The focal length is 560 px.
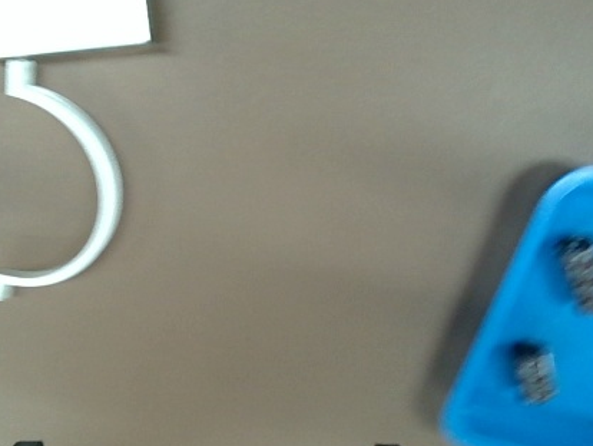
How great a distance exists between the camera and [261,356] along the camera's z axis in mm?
497

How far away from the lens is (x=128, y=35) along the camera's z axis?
1.260 feet

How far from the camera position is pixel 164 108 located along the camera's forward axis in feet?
1.43

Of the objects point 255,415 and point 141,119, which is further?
point 255,415

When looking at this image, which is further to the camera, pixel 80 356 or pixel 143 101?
pixel 80 356

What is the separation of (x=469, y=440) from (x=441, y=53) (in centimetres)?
32.9

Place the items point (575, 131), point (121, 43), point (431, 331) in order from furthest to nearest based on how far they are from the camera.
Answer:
point (431, 331)
point (575, 131)
point (121, 43)

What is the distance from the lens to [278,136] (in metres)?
0.45

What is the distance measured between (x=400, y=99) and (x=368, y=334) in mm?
202

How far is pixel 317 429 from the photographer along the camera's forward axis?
521 mm

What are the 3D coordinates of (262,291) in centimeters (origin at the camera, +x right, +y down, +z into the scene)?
(-3.0, 6.0, 48.1)

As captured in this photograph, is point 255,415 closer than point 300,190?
No

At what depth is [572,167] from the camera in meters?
0.47

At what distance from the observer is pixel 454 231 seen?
18.85 inches

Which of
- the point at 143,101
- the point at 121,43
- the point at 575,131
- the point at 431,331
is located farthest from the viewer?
the point at 431,331

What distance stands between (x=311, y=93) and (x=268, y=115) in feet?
0.12

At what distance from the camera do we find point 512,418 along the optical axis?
1.711ft

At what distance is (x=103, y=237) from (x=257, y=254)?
0.419 feet

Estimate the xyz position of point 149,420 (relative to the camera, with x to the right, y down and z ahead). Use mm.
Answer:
(-140, 189, 508)

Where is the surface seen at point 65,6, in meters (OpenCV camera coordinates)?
(-0.159, -0.149, 0.377)

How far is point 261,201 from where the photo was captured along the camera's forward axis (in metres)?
0.46

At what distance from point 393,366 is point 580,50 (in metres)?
0.29

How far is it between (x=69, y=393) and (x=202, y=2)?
36.2 cm
